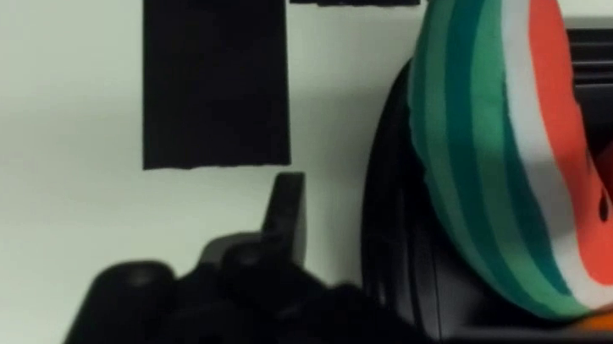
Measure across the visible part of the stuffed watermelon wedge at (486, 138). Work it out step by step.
Actual size ≈ 4.5 cm
Endpoints: (419, 159), (580, 110)
Size in pixels = √((580 - 419)² + (159 - 110)²) = 168 px
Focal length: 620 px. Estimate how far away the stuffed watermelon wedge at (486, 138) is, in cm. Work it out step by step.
Distance from the camera = focal length × actual size / size in pixels = 620 × 4.5 / 168 = 16.6 cm
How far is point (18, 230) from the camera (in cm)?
20.2
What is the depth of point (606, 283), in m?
0.186
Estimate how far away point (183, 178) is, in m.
0.214
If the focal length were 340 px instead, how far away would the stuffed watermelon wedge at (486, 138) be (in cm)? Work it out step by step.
Distance from the camera = focal length × actual size / size in pixels = 340 × 4.5 / 168 = 9.1 cm
